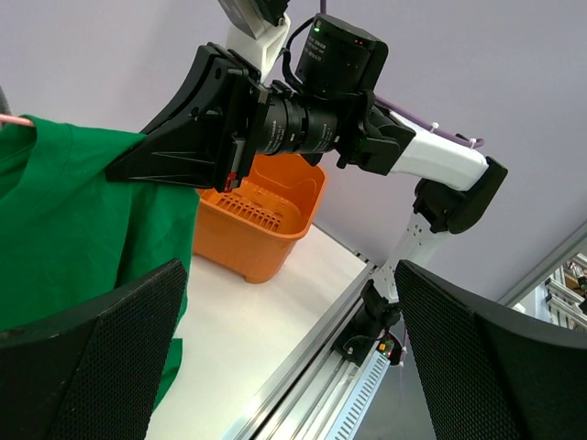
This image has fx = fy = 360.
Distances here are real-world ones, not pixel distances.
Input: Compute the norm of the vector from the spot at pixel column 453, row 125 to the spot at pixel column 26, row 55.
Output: 89.5 centimeters
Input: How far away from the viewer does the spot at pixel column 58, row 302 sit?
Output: 28.8 centimeters
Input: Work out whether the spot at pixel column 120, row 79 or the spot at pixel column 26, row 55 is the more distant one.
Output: the spot at pixel column 120, row 79
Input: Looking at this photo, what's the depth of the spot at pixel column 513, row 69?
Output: 73.6 centimeters
